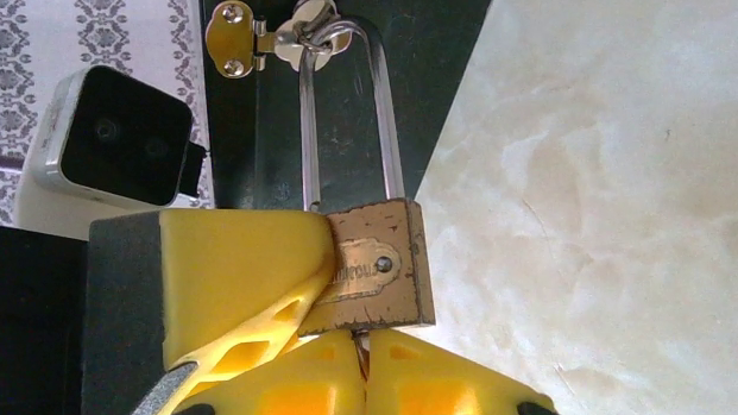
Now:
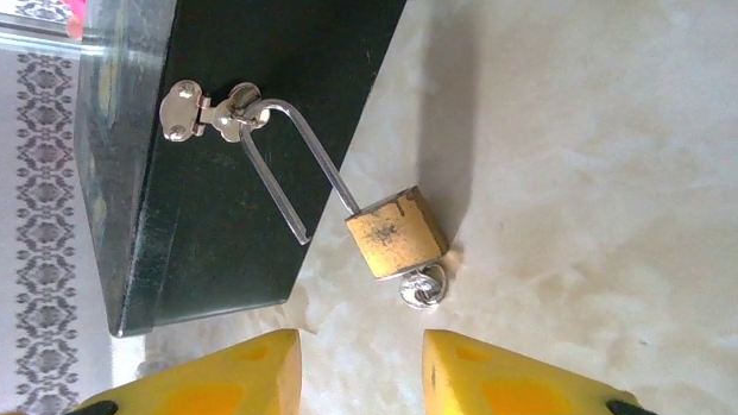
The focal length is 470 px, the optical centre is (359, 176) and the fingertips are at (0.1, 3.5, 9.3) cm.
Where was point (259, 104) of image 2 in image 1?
[327, 27]
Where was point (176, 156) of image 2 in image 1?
[242, 94]
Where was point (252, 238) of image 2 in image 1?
[350, 177]
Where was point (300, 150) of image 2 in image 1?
[397, 72]
